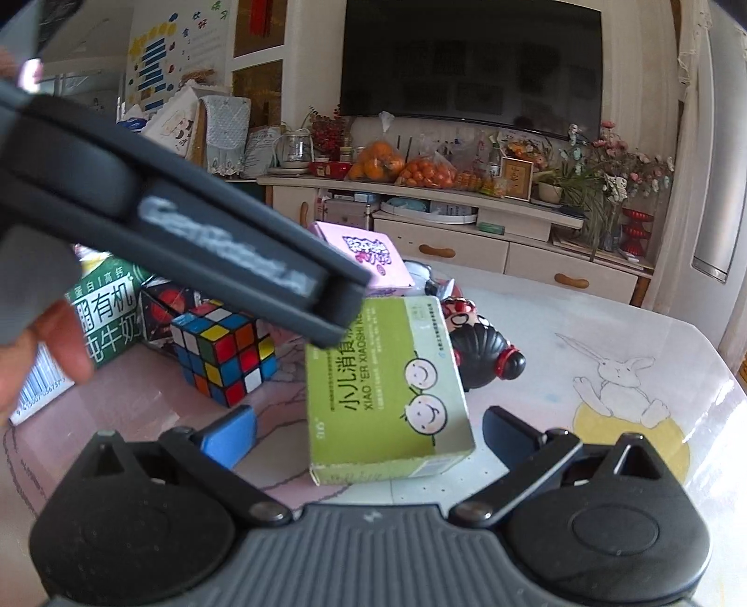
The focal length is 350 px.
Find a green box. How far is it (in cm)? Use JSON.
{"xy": [386, 386], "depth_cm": 13.7}
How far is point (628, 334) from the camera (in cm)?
29.6
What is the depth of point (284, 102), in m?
1.437
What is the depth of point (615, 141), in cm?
97.9
